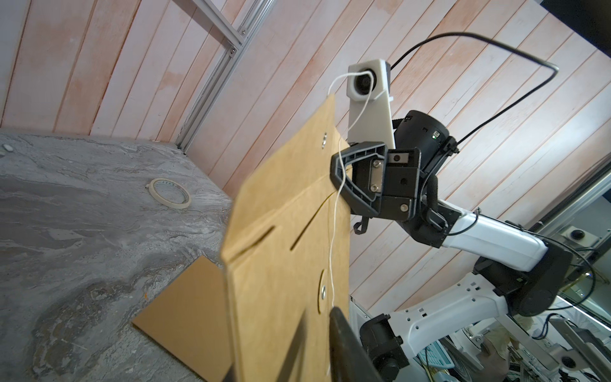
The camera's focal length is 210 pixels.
estimated depth of pixel x=135, y=221	38.9 centimetres
direct distance pixel x=551, y=50–pixel x=447, y=240	67.3 centimetres
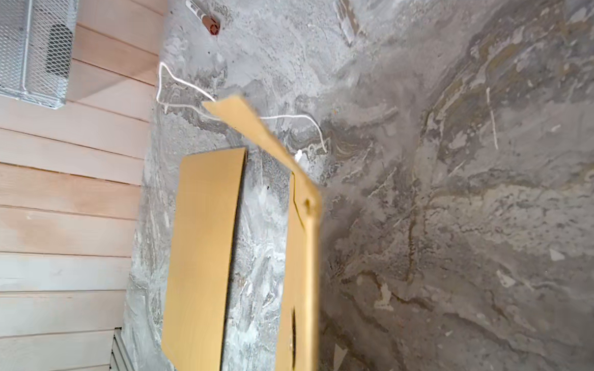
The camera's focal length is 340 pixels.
estimated depth of pixel x=34, y=189	59.1 centimetres
direct distance pixel x=556, y=24–pixel x=275, y=320	22.7 centimetres
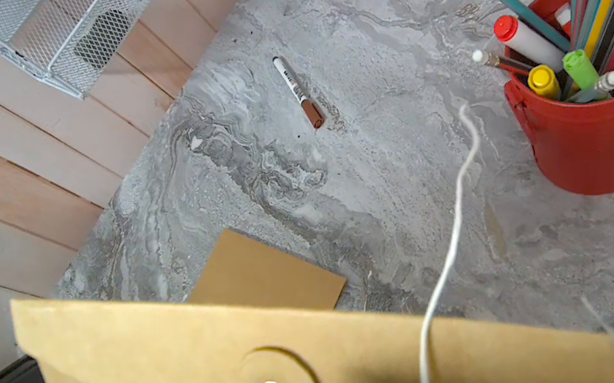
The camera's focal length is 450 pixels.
estimated depth of pixel x=578, y=242	31.5 centimetres
direct distance pixel x=212, y=145–pixel x=295, y=47	16.1 centimetres
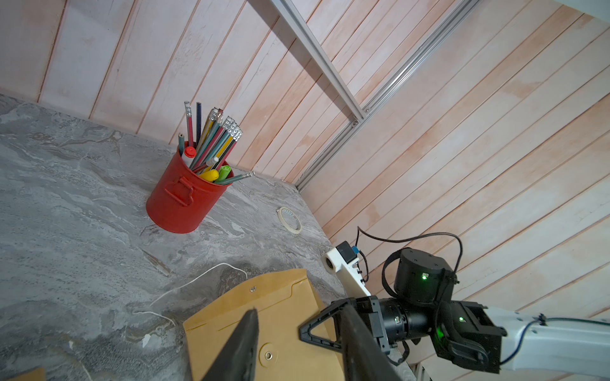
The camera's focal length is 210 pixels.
estimated depth of pixel x=351, y=204	84.7 centimetres
direct distance pixel x=416, y=109–pixel x=549, y=43	34.2 centimetres
